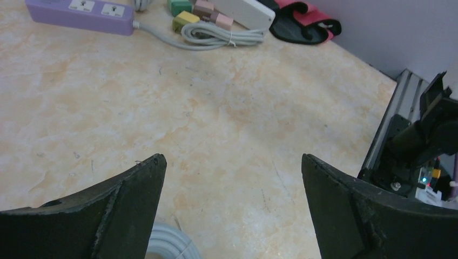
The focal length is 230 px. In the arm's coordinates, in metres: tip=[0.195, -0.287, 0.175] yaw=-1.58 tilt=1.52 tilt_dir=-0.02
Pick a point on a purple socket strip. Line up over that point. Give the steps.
Purple socket strip: at (102, 16)
Where the gripper would land: (202, 227)
Offset right in the picture ≈ -0.203 m
Offset up in the picture ≈ 0.320 m
Picture right, in the arm's axes = (cos(yaw), sin(yaw)) = (cos(-1.58), sin(-1.58)) = (-0.009, -1.000)
Picture up, in the arm's axes = (-sin(yaw), cos(yaw)) = (1.000, -0.009)
Move = offset right × picture right + offset up × picture up = -0.203 × (-0.009, -1.000) + 0.320 × (1.000, -0.009) = (0.322, 0.200) m
New position = tip + move = (0.195, -0.287) + (0.322, 0.200) = (0.517, -0.087) m
Length of the move = √(0.322² + 0.200²) = 0.379 m
Lined up to begin with (within 0.02 m)? 0.379 ≥ 0.02, so no
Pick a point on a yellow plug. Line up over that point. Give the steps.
Yellow plug: at (185, 18)
Where the gripper would land: (202, 227)
Offset right in the picture ≈ -0.067 m
Offset up in the picture ≈ 0.373 m
Picture right, in the arm's axes = (cos(yaw), sin(yaw)) = (cos(-1.58), sin(-1.58)) = (-0.009, -1.000)
Picture up, in the arm's axes = (-sin(yaw), cos(yaw)) = (1.000, -0.009)
Move = offset right × picture right + offset up × picture up = -0.067 × (-0.009, -1.000) + 0.373 × (1.000, -0.009) = (0.374, 0.064) m
New position = tip + move = (0.195, -0.287) + (0.374, 0.064) = (0.569, -0.223) m
Length of the move = √(0.374² + 0.064²) = 0.379 m
Lined up to begin with (within 0.02 m)? 0.379 ≥ 0.02, so no
